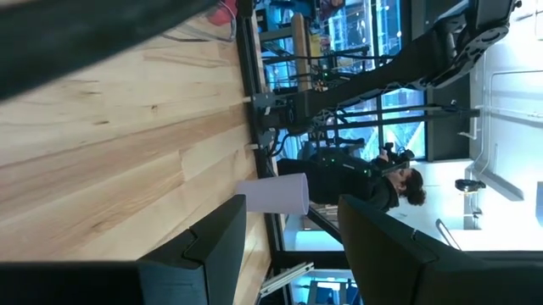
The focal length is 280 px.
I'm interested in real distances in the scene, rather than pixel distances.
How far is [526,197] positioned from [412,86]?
4.109 m

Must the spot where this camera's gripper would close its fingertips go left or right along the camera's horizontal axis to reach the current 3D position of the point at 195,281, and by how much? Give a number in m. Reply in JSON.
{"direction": "left", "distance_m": 0.024}

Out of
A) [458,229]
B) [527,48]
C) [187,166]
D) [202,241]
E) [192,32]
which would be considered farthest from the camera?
[458,229]

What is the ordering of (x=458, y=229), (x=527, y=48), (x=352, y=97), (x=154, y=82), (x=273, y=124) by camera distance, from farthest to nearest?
(x=458, y=229) → (x=527, y=48) → (x=273, y=124) → (x=352, y=97) → (x=154, y=82)

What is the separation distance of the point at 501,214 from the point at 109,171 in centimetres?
476.5

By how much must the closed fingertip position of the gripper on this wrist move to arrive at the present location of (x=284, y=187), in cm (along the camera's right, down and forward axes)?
(1.0, 3.9, 38.5)

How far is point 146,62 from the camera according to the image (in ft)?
1.024

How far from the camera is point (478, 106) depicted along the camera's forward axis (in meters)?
4.044

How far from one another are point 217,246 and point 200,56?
0.429m

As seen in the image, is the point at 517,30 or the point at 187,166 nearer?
the point at 187,166

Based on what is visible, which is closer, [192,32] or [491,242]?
[192,32]

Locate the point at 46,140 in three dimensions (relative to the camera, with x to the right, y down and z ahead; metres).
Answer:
(-0.166, -0.011, 0.199)

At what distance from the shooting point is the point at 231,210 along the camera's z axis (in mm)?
87

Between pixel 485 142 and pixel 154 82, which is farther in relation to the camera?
pixel 485 142

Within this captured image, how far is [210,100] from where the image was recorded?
0.459m

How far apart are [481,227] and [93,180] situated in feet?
16.725

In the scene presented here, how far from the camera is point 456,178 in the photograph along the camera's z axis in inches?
170.98

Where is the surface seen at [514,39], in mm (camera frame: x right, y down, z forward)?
(2954, -1418, 3330)

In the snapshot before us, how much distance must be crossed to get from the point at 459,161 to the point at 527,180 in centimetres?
105.3

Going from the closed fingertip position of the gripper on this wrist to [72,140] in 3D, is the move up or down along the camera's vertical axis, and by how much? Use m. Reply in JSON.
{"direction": "up", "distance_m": 0.031}

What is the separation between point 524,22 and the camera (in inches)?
125.19

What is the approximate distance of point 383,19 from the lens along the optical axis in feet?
12.512

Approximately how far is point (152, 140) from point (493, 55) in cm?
479.2

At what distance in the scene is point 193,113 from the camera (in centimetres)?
40.1

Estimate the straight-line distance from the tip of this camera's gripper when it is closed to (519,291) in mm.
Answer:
75

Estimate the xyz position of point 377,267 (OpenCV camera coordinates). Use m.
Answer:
(0.029, 0.032, 0.077)

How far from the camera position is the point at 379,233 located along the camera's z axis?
0.075 m
